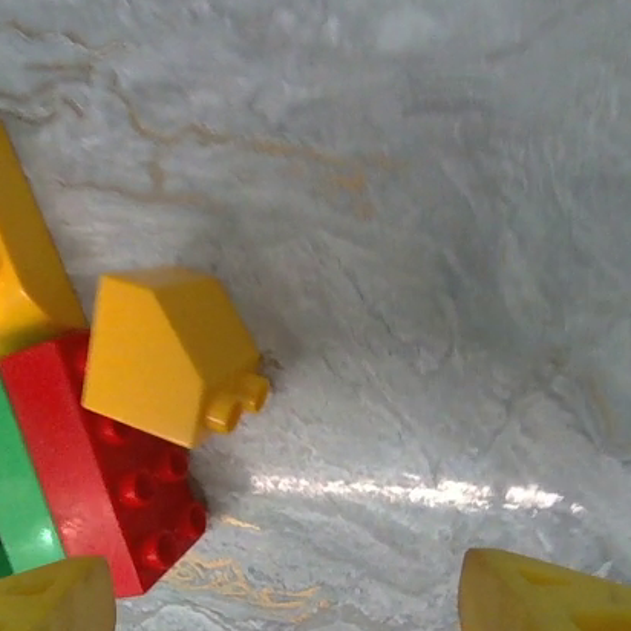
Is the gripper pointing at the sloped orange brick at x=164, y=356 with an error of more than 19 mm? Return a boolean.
true
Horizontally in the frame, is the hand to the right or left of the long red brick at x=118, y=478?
right
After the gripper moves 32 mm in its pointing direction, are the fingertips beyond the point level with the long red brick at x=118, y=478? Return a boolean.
false
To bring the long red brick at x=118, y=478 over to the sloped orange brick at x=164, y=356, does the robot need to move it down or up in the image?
up
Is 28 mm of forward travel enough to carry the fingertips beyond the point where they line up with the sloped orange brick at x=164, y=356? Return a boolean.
false
